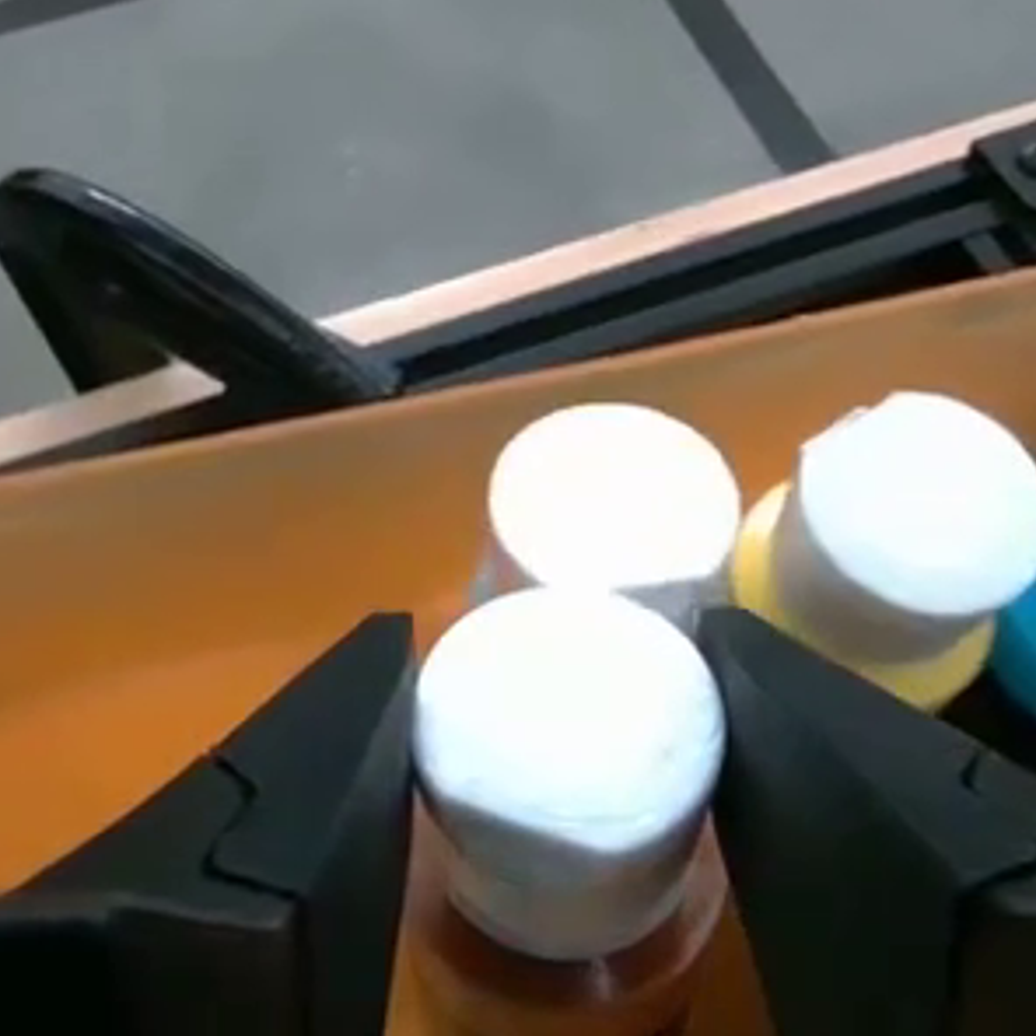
Q: Suppose the small paint bottle located at (897,540) leans over sideways onto the white cap located at (568,698). Which side of the small paint bottle located at (897,540) should be propped, right or left, camera's view?
A: Left.
Q: Looking through the back of a transparency of this image, is the small paint bottle located at (897,540) on the left or right of the white cap located at (568,698)?
A: Left.
